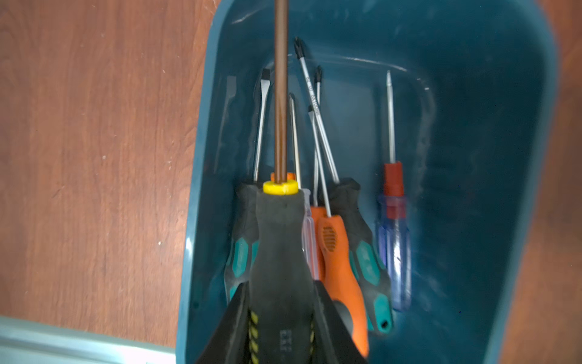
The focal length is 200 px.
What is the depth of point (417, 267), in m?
0.154
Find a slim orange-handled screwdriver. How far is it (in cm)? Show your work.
Location: (340, 283)
Endpoints: (316, 237), (345, 229)
Apparent span = √((345 − 316)² + (237 − 229)²) = 30 px
Real span ≈ 1.9 cm
Distance from the camera = focal length × real span ÷ apparent span = 200 × 1.9 ÷ 30 = 12.7 cm
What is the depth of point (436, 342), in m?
0.129
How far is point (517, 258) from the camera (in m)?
0.100
